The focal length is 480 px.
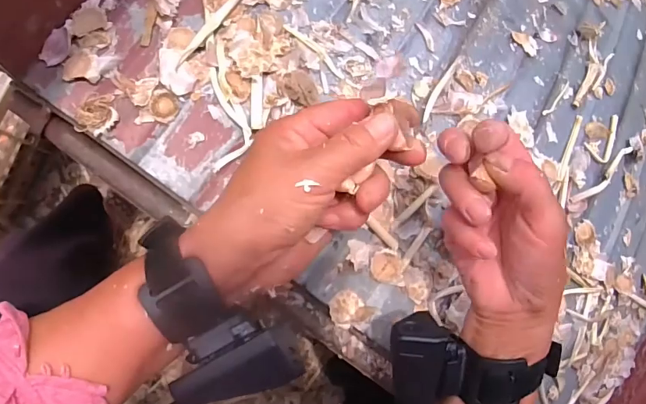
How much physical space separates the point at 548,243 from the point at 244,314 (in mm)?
166

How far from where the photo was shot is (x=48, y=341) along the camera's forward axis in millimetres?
206

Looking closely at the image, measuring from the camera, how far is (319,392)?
65.4cm

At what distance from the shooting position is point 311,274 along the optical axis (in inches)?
12.32

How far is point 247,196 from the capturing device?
0.222m

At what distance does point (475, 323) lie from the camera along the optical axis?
27.9 centimetres

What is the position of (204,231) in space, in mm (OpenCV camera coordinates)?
(-57, 14, 225)

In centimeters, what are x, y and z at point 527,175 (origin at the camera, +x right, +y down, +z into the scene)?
(10.6, -1.6, 23.2)

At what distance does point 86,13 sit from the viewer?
275 millimetres

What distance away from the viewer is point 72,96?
0.911 ft

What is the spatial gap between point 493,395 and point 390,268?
0.370 ft

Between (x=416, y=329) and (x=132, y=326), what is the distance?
16.3cm

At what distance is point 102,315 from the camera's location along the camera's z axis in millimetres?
212

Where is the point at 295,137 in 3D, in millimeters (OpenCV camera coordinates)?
(-13, -33, 242)

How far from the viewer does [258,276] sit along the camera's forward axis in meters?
0.233

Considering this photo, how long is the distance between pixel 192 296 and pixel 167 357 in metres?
0.045
